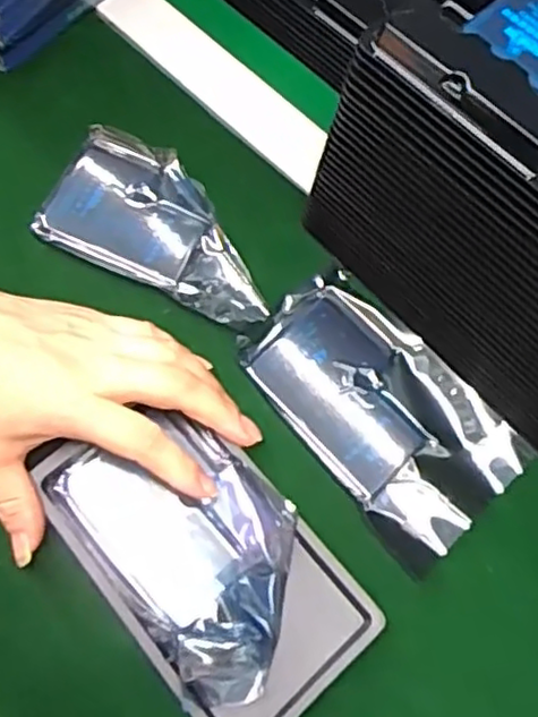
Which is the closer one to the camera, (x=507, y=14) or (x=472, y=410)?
(x=507, y=14)

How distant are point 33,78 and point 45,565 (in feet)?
0.986

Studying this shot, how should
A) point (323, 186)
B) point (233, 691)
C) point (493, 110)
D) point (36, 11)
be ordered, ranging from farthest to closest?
point (36, 11), point (323, 186), point (233, 691), point (493, 110)

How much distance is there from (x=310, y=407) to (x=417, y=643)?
0.385 ft

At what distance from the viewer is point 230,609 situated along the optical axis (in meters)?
0.361

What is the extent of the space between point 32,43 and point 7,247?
0.476 ft

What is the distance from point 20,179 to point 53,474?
0.180 m

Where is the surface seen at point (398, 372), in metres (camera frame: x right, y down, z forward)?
(0.069, 0.006, 0.410)

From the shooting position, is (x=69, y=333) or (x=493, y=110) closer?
(x=493, y=110)

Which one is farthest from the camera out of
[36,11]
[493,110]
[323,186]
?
[36,11]

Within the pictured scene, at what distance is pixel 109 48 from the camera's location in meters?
0.466

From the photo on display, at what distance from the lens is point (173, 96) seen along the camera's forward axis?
0.450m

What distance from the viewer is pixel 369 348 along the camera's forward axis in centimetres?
41.1

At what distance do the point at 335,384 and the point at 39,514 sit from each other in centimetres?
16.1

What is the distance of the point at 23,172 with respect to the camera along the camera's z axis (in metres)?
0.430

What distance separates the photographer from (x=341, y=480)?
38.7cm

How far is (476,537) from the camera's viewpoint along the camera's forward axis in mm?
387

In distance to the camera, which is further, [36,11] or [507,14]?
[36,11]

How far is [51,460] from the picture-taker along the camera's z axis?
0.367 meters

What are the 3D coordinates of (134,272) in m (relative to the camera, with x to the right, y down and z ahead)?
(-0.077, -0.049, 0.413)

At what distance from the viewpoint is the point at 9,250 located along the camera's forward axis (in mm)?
416

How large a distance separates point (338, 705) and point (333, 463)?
10.5 cm

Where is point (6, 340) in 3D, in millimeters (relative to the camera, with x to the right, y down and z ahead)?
(-125, -9, 347)
